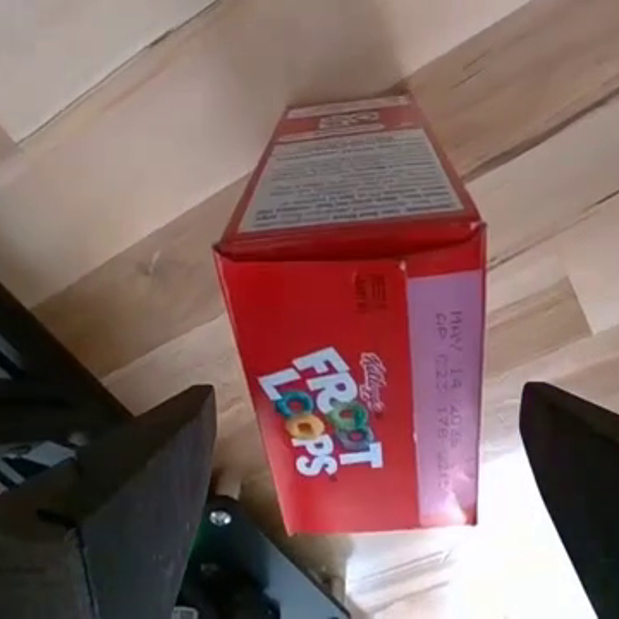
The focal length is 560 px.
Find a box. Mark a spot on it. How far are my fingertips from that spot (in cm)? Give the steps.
Where the fingertips would meet: pixel (374, 405), depth ≈ 10.9 cm
Box: pixel (351, 260), depth ≈ 8.7 cm
Ahead = object depth − fingertip depth = 8.7 − 10.9 = -2.2 cm
Right of the fingertips ≈ -0.6 cm
Down from the fingertips ≈ -2.6 cm
Straight-line distance = √(ahead² + right² + down²) = √((-2.2)² + (-0.6)² + (-2.6)²) = 3.5 cm
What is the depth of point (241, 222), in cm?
9.7
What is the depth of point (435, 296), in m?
0.090
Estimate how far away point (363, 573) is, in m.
0.324
